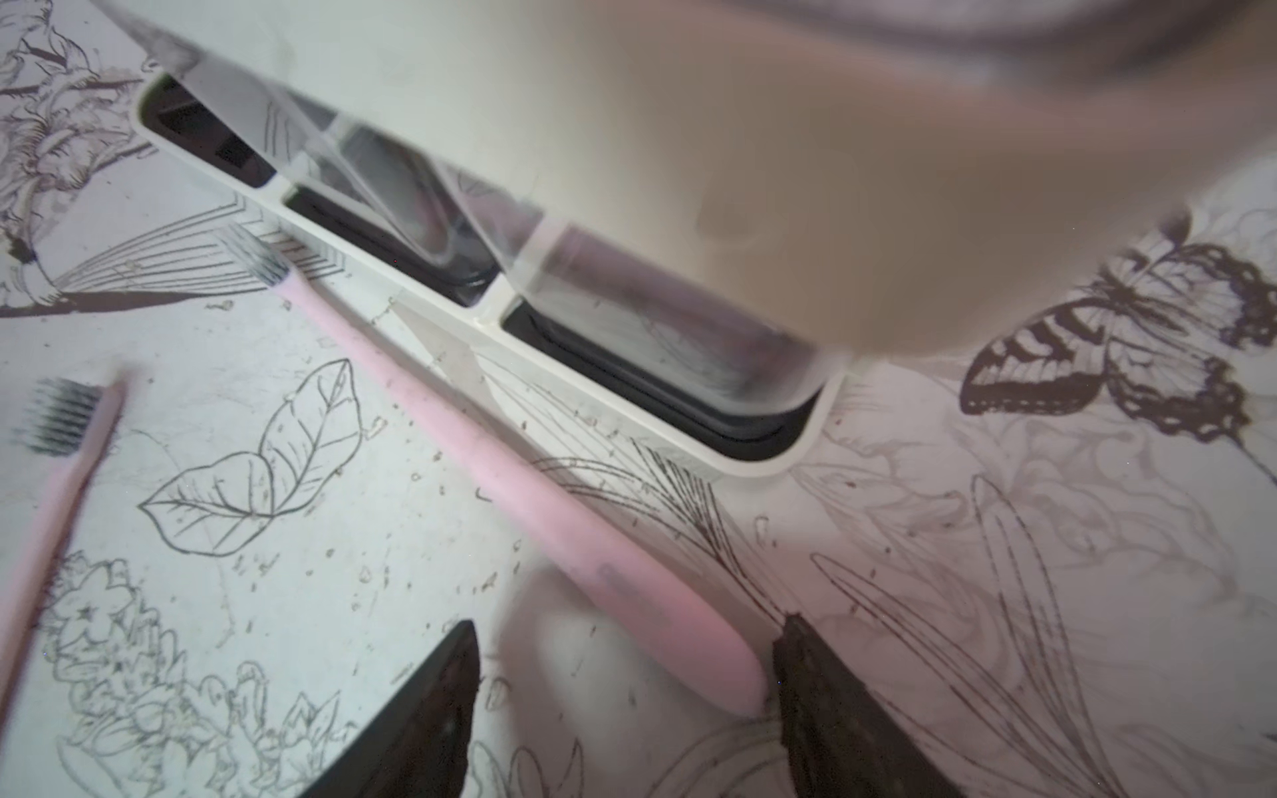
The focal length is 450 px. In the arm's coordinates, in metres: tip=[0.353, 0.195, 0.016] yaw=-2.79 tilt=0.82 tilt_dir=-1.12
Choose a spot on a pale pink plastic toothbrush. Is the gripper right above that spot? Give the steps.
Pale pink plastic toothbrush: at (497, 473)
Spot straight below the gripper: (633, 643)
Error right in the image ≈ -0.035 m
Error up in the image ≈ 0.036 m
Image right, in the arm's axes = (cos(yaw), sin(yaw)) = (cos(-2.79), sin(-2.79)) = (-0.939, -0.344)
Image up, in the arm's axes = (-sin(yaw), cos(yaw)) = (0.344, -0.939)
Move = error right · image right + error up · image up = -0.035 · (-0.939, -0.344) + 0.036 · (0.344, -0.939) = (0.045, -0.022) m
Target = tip + move = (0.353, 0.195) + (0.045, -0.022) = (0.398, 0.173) m
Length of the move = √(0.045² + (-0.022)²) = 0.050 m
Lined up (within 0.02 m)? 0.050 ≥ 0.02, so no
